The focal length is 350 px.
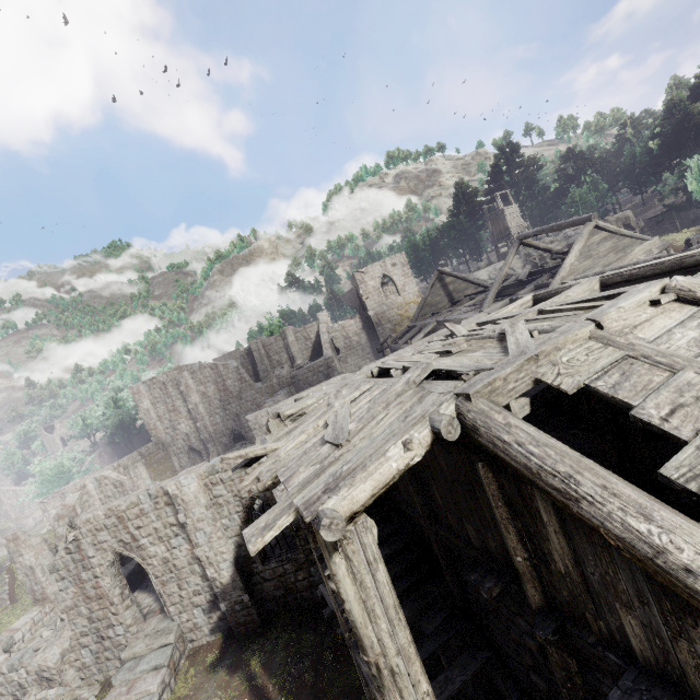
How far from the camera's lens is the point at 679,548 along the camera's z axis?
2.86m

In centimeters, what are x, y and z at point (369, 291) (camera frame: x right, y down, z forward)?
(208, -636, 3803)

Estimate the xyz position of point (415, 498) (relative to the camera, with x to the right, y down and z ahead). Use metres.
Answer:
(1.33, 3.03, 7.14)

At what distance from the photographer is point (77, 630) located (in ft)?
52.2

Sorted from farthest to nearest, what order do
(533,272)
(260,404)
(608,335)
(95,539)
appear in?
1. (260,404)
2. (533,272)
3. (95,539)
4. (608,335)

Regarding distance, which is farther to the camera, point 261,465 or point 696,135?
point 696,135

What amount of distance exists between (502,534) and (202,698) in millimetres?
15683

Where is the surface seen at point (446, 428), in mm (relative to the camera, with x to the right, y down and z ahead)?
(1228, 992, 4441)

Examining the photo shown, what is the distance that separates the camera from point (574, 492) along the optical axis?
3488 millimetres

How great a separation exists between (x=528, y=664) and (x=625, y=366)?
16.6 ft

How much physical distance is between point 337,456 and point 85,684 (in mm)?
21317

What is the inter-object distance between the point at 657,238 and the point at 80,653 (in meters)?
35.2

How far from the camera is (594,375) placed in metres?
4.75

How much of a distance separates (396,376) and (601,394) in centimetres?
362

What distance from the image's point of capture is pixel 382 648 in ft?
13.9

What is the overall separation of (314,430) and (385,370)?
2863 millimetres

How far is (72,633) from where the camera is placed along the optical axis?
15922 millimetres

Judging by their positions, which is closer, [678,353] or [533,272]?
[678,353]

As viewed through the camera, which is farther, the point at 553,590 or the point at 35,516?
the point at 35,516

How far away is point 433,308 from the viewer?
3055cm

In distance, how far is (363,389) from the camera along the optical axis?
7152mm

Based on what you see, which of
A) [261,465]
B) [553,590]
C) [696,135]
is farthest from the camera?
[696,135]

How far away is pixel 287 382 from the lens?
1359 inches
